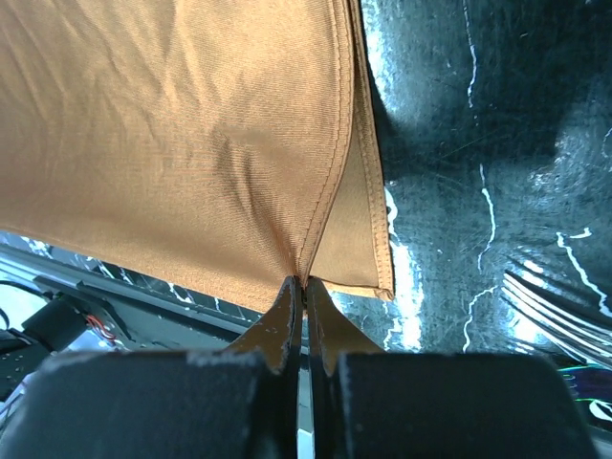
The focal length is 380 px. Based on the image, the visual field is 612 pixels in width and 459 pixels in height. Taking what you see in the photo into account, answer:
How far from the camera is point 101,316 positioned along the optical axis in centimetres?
49.4

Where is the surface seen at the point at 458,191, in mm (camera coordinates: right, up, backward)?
(60, 17, -150)

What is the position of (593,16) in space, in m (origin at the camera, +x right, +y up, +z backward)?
(0.076, 0.058, -0.100)

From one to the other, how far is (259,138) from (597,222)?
0.141m

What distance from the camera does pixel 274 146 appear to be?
0.587ft

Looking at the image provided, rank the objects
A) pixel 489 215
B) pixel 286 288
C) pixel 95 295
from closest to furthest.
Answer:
pixel 286 288 < pixel 489 215 < pixel 95 295

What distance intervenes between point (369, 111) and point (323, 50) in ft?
0.094

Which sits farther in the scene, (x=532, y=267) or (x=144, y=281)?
(x=144, y=281)

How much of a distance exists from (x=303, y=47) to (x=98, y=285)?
42.7 centimetres

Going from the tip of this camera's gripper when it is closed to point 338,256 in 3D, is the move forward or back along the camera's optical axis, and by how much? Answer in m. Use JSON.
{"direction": "forward", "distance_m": 0.059}

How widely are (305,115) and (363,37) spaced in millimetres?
40

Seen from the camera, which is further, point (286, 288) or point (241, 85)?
point (241, 85)

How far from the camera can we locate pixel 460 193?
150 millimetres

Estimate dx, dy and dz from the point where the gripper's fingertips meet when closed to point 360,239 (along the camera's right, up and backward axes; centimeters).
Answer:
(2.8, 1.6, -4.2)

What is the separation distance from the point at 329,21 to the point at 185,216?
16.0 centimetres

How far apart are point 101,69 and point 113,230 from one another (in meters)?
0.140

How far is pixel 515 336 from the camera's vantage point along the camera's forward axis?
0.592ft

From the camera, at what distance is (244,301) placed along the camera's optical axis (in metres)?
0.266

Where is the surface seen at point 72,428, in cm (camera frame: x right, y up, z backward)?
(-1.9, -1.6, -2.9)

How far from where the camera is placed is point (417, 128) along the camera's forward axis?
0.142 meters

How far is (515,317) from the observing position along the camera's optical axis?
0.570ft

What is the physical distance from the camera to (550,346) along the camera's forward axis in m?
0.174

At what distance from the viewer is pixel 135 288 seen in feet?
1.308

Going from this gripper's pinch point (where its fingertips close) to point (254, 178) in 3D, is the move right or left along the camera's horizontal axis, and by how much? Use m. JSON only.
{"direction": "left", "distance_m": 0.027}

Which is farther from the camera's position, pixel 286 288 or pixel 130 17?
pixel 130 17

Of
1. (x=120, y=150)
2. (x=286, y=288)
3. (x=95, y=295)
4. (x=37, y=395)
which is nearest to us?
(x=37, y=395)

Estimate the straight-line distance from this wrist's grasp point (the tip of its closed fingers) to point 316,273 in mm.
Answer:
77
